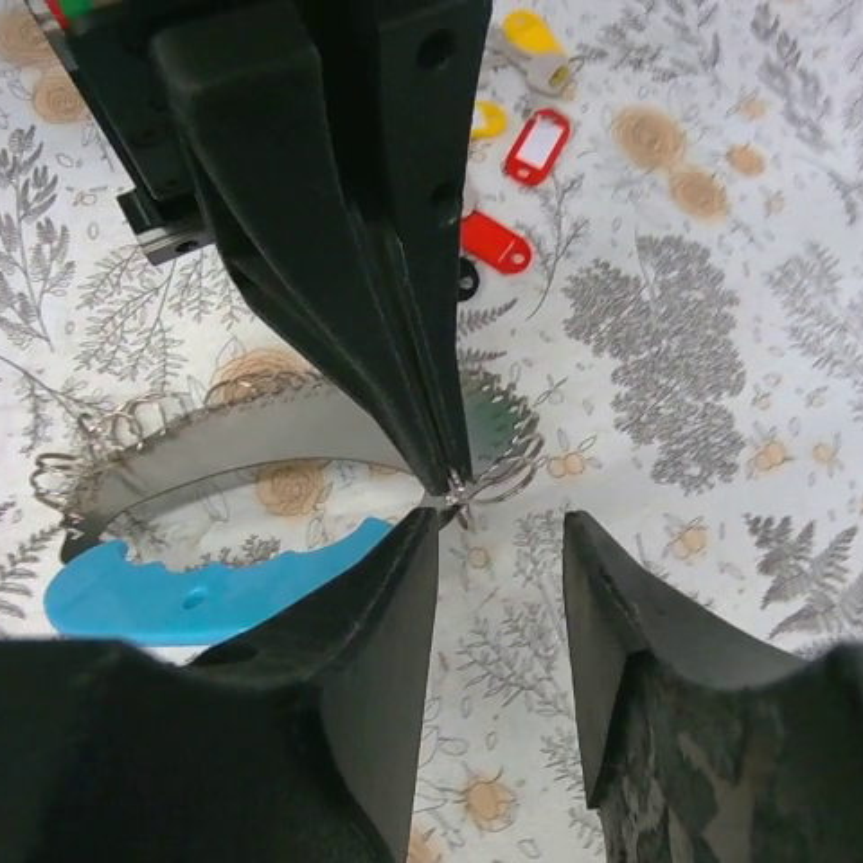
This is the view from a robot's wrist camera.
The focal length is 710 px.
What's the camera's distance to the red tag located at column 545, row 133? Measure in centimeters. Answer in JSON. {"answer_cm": 35.4}
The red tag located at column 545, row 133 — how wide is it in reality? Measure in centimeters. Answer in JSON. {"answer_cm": 2.2}
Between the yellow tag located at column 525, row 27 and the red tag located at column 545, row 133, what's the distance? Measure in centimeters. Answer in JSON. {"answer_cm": 7.2}
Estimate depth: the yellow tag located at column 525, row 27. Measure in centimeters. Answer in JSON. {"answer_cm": 37.6}
